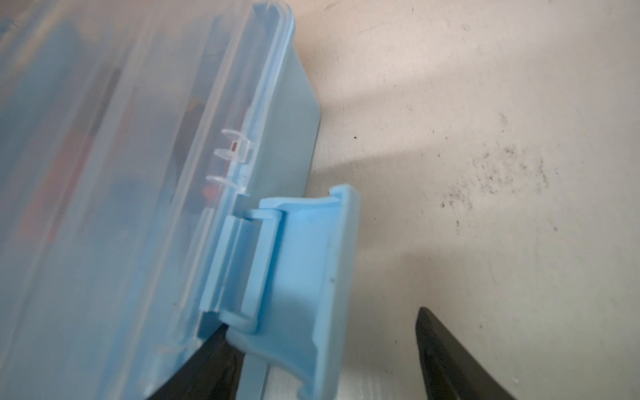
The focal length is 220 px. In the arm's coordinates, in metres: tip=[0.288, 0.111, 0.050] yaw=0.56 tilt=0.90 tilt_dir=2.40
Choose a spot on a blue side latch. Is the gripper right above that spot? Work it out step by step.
Blue side latch: at (276, 292)
Going straight down, the gripper lands at: (343, 318)
Error right in the image ≈ -0.010 m
Error up in the image ≈ 0.012 m
Image right, in the arm's axes = (cos(yaw), sin(yaw)) = (cos(0.56), sin(0.56)) = (0.847, 0.531)
Image up, in the arm's axes = (-sin(yaw), cos(yaw)) = (-0.531, 0.847)
Move = error right · image right + error up · image up = -0.010 · (0.847, 0.531) + 0.012 · (-0.531, 0.847) = (-0.015, 0.005) m
New position = tip + move = (0.288, 0.111) + (-0.015, 0.005) = (0.273, 0.116) m
Distance to move = √((-0.015)² + 0.005²) = 0.016 m
Lined up (within 0.02 m)? 0.016 < 0.02, so yes
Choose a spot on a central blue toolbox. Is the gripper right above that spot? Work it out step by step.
Central blue toolbox: at (163, 235)
Going straight down, the gripper lands at: (343, 318)
Error right in the image ≈ -0.047 m
Error up in the image ≈ 0.030 m
Image right, in the arm's axes = (cos(yaw), sin(yaw)) = (cos(0.56), sin(0.56)) = (0.847, 0.531)
Image up, in the arm's axes = (-sin(yaw), cos(yaw)) = (-0.531, 0.847)
Move = error right · image right + error up · image up = -0.047 · (0.847, 0.531) + 0.030 · (-0.531, 0.847) = (-0.056, 0.000) m
New position = tip + move = (0.288, 0.111) + (-0.056, 0.000) = (0.232, 0.111) m
Distance to move = √((-0.056)² + 0.000²) = 0.056 m
Lined up (within 0.02 m)? 0.056 ≥ 0.02, so no
